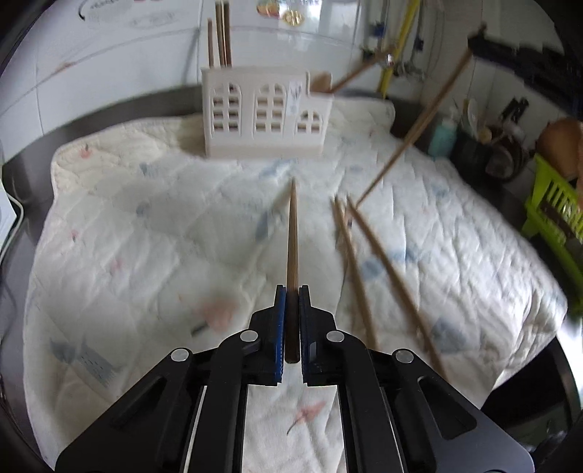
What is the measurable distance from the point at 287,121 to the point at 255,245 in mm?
199

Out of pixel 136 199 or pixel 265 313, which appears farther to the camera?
pixel 136 199

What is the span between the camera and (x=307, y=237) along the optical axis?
0.704 feet

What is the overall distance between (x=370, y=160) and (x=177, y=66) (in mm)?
385

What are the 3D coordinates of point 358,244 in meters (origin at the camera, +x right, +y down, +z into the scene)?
(0.064, 0.009, 0.216)

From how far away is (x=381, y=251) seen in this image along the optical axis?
209mm

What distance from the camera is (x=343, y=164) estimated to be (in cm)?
34.8

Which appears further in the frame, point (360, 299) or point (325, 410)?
point (360, 299)

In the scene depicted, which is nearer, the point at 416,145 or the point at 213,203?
the point at 213,203

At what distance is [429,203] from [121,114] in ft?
1.695

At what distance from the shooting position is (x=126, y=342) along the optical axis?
11.5 cm

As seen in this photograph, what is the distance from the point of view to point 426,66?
0.459 metres

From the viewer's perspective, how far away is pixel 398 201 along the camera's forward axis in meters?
0.286

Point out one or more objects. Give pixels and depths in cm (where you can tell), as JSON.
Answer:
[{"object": "green rack", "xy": [553, 207]}, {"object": "brown chopstick", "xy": [292, 233]}, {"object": "white quilted mat", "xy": [145, 226], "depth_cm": 19.9}, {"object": "white utensil holder", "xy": [266, 113], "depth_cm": 28.0}]

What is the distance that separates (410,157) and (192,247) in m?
0.462

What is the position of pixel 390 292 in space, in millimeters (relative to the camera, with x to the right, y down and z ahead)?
(83, 49, 177)

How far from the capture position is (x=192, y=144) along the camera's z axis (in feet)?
1.113

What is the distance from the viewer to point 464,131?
0.415m
